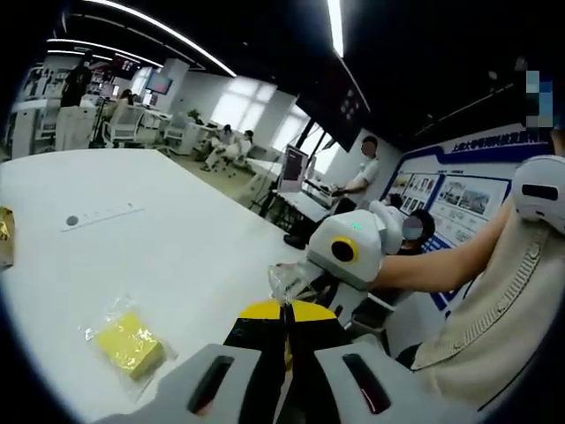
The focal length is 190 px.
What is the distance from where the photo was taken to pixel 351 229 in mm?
156

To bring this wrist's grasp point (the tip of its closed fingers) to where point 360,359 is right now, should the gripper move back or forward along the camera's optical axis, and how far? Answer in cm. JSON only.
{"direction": "back", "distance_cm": 8.0}

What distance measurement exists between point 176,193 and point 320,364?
0.76 meters

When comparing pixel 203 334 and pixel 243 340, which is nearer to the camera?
pixel 243 340

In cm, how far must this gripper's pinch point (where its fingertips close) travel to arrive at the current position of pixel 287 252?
56.6

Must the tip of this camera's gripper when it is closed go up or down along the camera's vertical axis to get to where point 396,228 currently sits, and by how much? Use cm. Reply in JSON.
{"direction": "up", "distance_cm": 3.5}

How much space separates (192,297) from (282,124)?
16.144ft

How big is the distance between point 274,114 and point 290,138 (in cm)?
84.2

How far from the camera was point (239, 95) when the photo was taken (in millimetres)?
4557

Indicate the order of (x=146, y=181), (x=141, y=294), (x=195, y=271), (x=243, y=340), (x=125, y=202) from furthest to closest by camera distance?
(x=146, y=181), (x=125, y=202), (x=195, y=271), (x=141, y=294), (x=243, y=340)

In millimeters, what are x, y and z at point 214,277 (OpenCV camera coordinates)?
(-170, 154, 400)

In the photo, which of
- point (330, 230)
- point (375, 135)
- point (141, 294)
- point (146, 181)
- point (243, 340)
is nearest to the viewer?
point (243, 340)

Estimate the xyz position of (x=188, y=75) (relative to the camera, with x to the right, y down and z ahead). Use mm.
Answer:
(-3388, -4740, 4535)

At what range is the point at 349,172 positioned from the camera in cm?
442.6

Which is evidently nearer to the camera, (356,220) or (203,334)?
(356,220)

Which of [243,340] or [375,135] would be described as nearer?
[243,340]

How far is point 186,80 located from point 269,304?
23.767 feet

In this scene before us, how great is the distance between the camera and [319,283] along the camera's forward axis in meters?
0.18

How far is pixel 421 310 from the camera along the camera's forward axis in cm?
122.5

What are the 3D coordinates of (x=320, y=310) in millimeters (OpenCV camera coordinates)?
(17, 49, 83)

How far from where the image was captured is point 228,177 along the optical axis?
373.9 centimetres

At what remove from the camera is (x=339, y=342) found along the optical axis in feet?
0.19

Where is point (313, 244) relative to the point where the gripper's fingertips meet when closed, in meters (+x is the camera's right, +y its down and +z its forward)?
(0.030, -0.019, 0.058)

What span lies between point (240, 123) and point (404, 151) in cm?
446.7

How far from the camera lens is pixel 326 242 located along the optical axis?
0.17 meters

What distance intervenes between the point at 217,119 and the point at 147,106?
259.0cm

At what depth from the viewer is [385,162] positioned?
13.389ft
